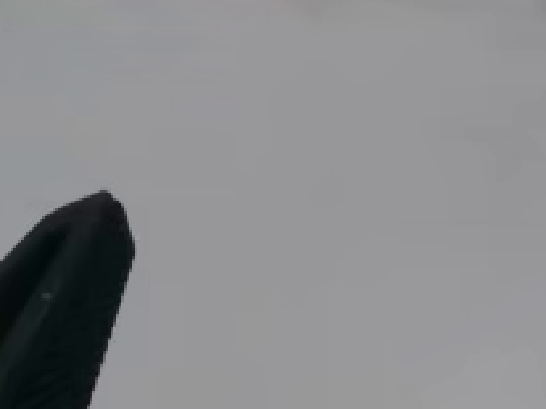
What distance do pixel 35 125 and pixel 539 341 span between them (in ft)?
0.75

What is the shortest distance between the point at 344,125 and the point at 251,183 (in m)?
0.06

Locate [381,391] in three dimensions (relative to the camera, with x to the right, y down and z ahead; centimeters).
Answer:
(3.5, 6.1, 27.2)

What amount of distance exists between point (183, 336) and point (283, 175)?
0.301ft

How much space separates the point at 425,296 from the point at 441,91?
13.3 centimetres

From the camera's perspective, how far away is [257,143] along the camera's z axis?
0.37 meters

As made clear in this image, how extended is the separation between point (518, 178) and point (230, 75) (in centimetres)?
14.4

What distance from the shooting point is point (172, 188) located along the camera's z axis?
1.149 feet

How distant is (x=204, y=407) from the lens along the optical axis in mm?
270

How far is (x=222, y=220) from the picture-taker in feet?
1.10

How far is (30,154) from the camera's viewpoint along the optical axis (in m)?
0.37

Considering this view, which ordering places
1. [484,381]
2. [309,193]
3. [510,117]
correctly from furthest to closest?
1. [510,117]
2. [309,193]
3. [484,381]

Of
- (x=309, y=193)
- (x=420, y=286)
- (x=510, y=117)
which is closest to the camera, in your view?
(x=420, y=286)

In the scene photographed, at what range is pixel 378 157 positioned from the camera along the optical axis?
36.5cm

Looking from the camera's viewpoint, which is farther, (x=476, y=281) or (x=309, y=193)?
(x=309, y=193)

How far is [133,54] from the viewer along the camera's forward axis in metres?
0.42

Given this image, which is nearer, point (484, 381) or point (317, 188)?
point (484, 381)

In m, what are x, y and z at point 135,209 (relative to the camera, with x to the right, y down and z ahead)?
(-0.051, 0.003, 0.340)

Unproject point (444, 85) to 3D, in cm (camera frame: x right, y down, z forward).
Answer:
(8.2, -5.6, 40.5)

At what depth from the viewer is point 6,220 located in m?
0.34

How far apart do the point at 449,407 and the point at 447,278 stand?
58 millimetres

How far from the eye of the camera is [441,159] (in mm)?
363

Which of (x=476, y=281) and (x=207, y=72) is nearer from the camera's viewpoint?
(x=476, y=281)
